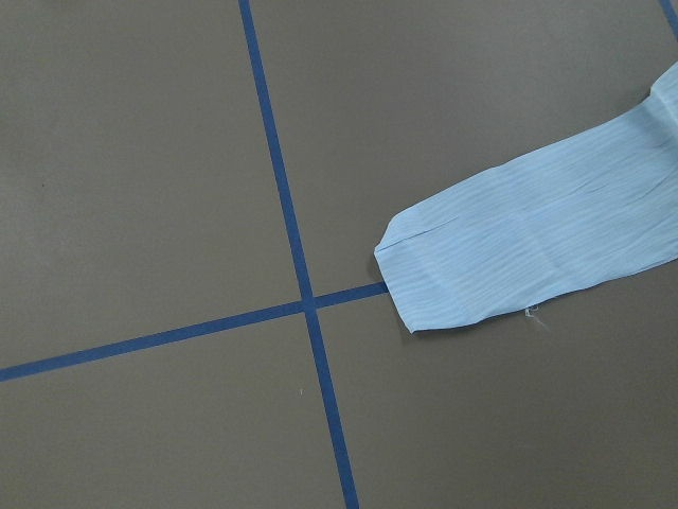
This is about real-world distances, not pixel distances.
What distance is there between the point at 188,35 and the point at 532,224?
364 millimetres

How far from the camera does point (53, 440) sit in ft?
1.268

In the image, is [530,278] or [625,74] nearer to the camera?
[530,278]

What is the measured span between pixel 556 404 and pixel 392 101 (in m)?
0.295

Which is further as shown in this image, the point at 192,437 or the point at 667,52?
the point at 667,52

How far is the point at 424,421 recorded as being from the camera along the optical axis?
1.275 feet

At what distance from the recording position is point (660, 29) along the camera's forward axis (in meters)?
0.470

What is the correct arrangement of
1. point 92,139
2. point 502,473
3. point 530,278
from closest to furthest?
point 502,473, point 530,278, point 92,139

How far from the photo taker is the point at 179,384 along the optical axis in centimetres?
39.6

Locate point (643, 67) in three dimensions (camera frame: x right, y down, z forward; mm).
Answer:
(285, -178, 460)

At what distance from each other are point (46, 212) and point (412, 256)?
321 mm

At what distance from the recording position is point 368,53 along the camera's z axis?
46.5cm

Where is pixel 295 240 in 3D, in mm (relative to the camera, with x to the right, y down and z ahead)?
(-38, -15, 424)

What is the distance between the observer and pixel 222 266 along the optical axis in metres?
0.418

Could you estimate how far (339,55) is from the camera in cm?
46.5

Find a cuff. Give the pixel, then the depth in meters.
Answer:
[466, 276], 0.412 meters

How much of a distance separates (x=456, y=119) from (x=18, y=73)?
413 mm

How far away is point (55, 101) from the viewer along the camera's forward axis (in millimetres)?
456
